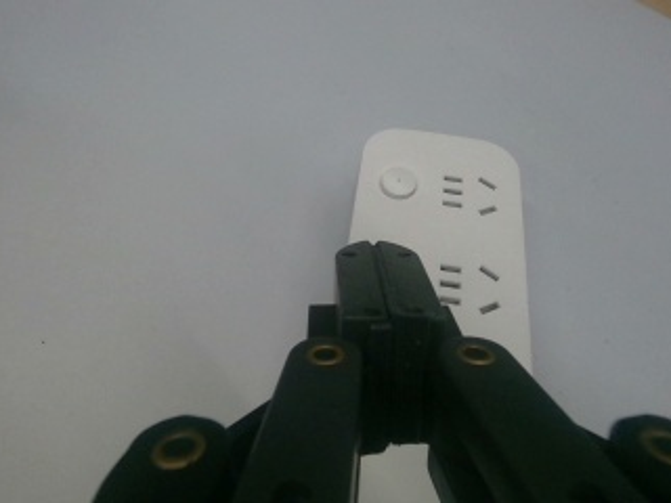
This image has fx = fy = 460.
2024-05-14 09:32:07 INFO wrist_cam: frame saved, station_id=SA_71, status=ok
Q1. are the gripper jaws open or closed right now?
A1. closed, tips together

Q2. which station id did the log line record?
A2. SA_71

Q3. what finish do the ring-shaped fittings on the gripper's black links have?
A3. brass or gold-coloured metal

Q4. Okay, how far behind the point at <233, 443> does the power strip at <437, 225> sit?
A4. The power strip at <437, 225> sits deeper in the scene than the point at <233, 443>, by 12 cm.

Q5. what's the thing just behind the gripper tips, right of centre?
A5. It's a white power strip with a round button.

